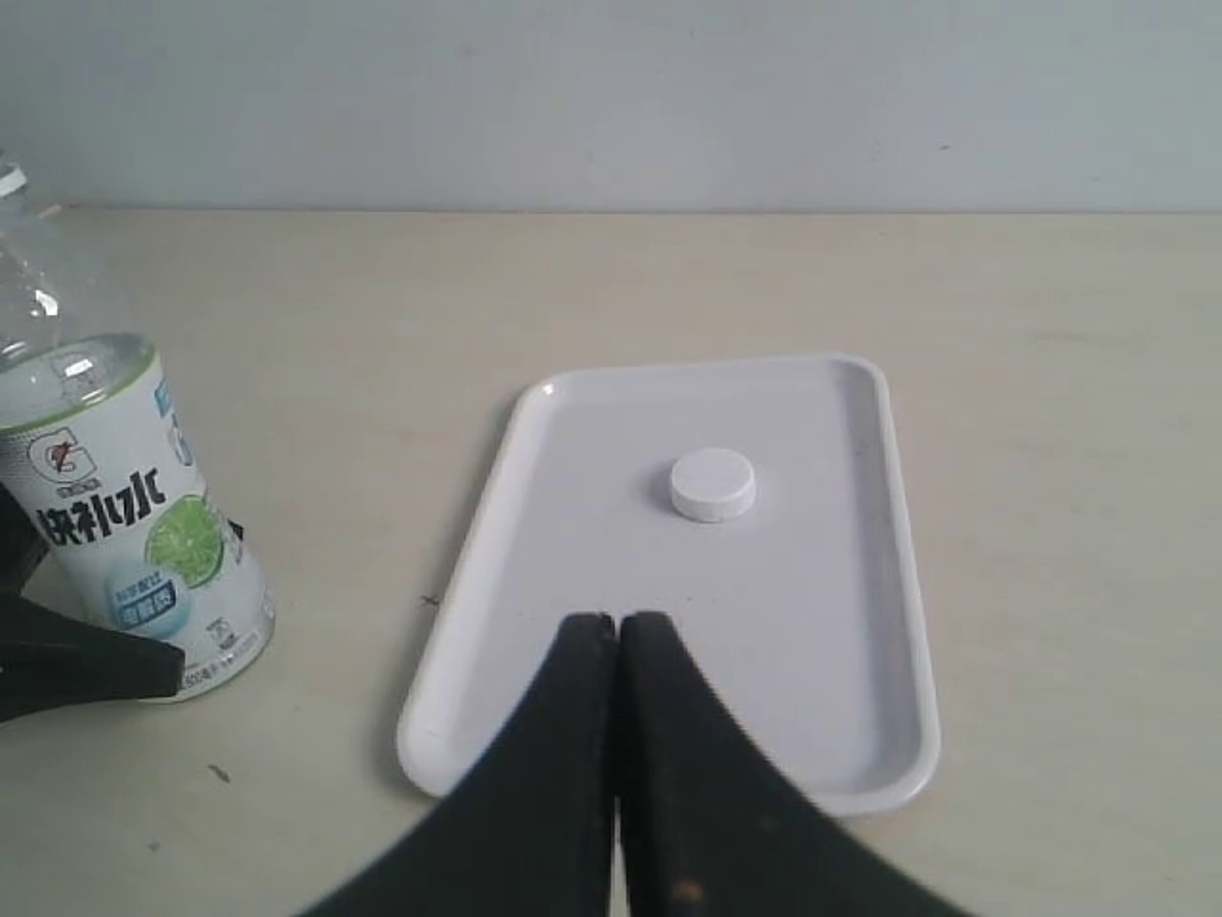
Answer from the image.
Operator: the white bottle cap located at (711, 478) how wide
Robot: Approximately 3.9 cm.
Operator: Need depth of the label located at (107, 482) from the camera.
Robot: Roughly 34.2 cm from the viewpoint.
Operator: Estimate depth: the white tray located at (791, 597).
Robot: The camera is 39.0 cm from the white tray located at (791, 597).
